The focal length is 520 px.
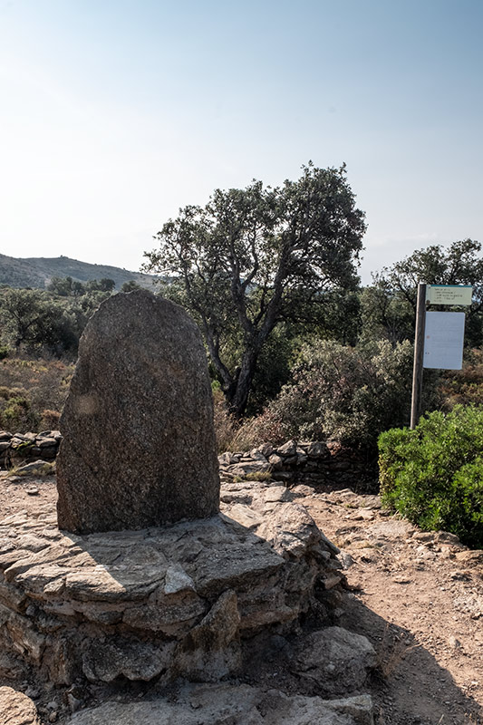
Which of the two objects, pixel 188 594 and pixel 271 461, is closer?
pixel 188 594

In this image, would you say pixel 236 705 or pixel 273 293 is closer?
pixel 236 705

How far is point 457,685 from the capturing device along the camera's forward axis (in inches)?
127

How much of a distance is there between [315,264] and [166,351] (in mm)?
11802

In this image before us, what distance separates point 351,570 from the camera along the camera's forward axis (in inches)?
188

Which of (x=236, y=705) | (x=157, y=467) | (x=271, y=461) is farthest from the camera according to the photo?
(x=271, y=461)

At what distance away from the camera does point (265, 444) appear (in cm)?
881

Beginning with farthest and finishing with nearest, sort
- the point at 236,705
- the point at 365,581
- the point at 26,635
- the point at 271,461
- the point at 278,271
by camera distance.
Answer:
the point at 278,271
the point at 271,461
the point at 365,581
the point at 26,635
the point at 236,705

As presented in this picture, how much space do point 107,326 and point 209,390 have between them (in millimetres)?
903

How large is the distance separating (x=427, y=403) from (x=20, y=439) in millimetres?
7285

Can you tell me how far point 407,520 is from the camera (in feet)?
18.8

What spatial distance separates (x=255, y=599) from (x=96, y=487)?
1414 mm

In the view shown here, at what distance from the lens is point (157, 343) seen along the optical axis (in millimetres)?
3830

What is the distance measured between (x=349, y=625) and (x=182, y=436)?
1851 millimetres

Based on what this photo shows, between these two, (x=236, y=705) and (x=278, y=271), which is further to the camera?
(x=278, y=271)

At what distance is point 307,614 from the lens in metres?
3.64

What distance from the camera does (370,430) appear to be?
871 cm

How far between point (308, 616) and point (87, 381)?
232 cm

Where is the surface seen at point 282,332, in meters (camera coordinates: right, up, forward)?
(1.38, 1.03, 17.50)

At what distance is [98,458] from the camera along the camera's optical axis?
12.6ft

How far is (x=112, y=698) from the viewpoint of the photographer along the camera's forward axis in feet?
9.29

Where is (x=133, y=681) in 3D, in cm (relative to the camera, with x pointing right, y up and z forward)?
(-60, -179, 290)

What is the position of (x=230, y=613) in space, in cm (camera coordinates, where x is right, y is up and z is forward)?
(-7, -152, 313)
